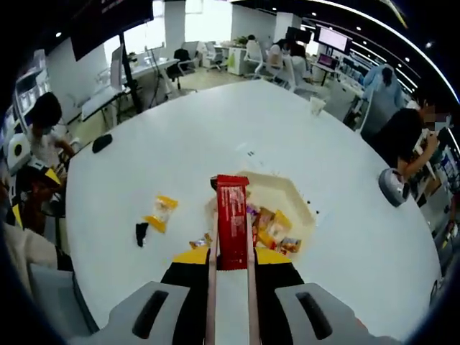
Q: Ranked by vertical place in the image, with rank 1 nearest the top edge, which of the red snack packet at 231,186 or the cup has the lower-numbered rank?
A: the cup
Q: Splitting the image down the middle and listing items per half, on which half's list, right or left, does the cup appear?
A: right
Q: Starting above the cup, does the gripper need to move left in the image to reach the red snack packet at 231,186?
A: yes
Q: Using top-left origin pixel coordinates, which of the red snack packet at 231,186 or the cup has the maximum vertical coordinate?
A: the red snack packet
Q: If an ultrasonic sensor beside the lens pinged both, which echo would return first: the cup or the red snack packet at 231,186?
A: the red snack packet
